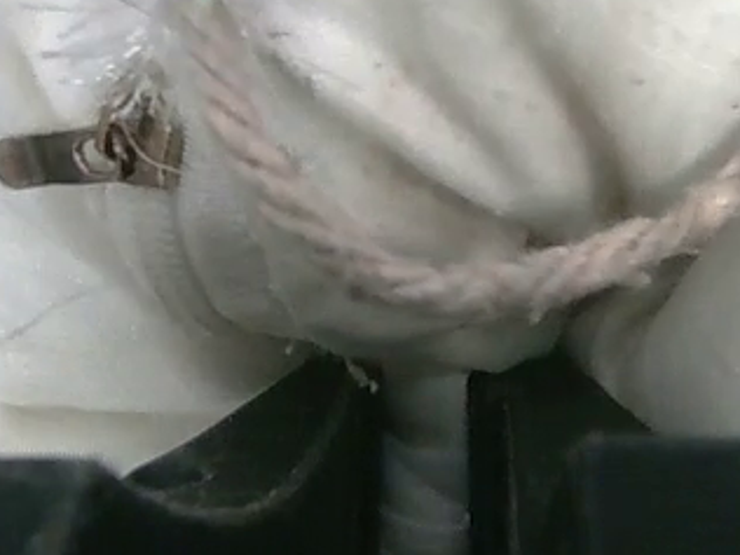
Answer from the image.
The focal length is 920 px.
The real-world distance between the spot at x=691, y=408 and the spot at x=357, y=490 is approximately 37 millimetres.
The real-world distance between the spot at x=415, y=76 and the spot at x=499, y=160 is approximately 13 millimetres.
The real-world distance between the spot at x=680, y=289 and the spot at x=570, y=188 is approximately 17 millimetres.
From where the picture was taken, the spot at x=570, y=188 is about 98 millimetres away.
In this image, the depth of the spot at x=691, y=408 is roughly 98 millimetres.
From where the picture was taken, the spot at x=415, y=76 is about 98 millimetres away.
